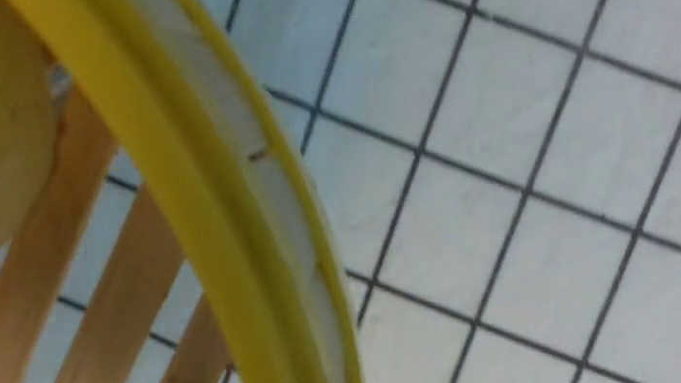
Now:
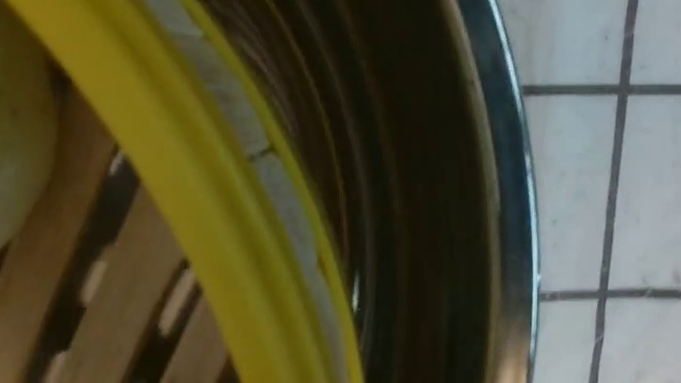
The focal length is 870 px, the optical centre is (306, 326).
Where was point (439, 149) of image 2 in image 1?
out of view
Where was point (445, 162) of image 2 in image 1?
out of view
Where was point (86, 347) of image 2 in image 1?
moved
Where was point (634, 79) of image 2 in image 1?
out of view
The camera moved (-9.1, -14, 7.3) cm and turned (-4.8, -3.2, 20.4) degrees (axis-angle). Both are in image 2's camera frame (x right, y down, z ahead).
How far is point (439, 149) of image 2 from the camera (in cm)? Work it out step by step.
Same point in image 1: out of view, so can't triangulate
Estimated depth ≈ 15.3 cm
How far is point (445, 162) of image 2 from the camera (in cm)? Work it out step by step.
Same point in image 1: out of view, so can't triangulate
Estimated depth ≈ 15.3 cm
